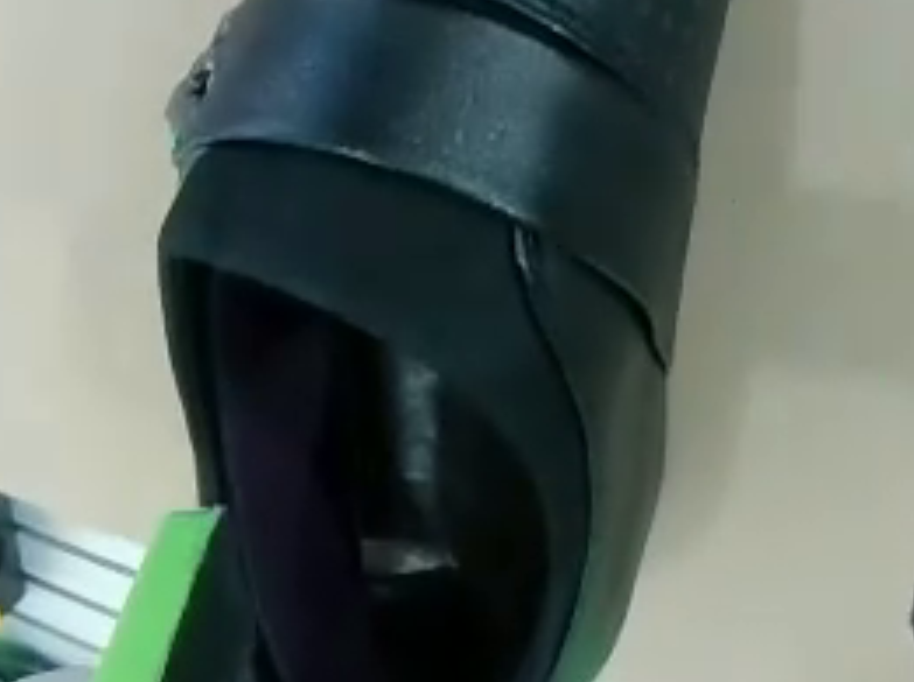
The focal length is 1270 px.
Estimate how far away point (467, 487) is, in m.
0.18
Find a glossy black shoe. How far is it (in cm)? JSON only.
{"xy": [442, 110], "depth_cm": 15.3}
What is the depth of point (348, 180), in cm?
15.1
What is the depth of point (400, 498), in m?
0.19
